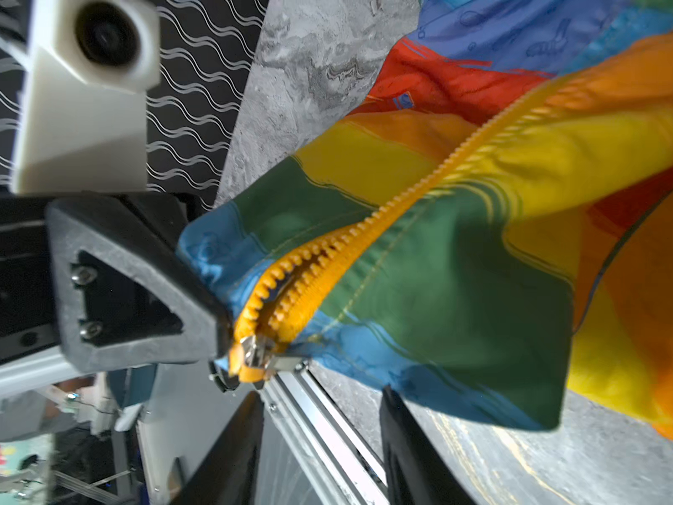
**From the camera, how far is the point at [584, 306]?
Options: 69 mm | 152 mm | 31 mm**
152 mm

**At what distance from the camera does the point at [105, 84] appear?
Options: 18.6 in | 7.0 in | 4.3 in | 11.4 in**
4.3 in

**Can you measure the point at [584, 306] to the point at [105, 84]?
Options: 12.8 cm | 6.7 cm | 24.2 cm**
24.2 cm

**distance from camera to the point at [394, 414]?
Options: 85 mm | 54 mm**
85 mm

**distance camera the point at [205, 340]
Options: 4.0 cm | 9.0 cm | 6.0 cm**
9.0 cm

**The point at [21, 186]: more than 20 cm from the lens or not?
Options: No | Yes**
No

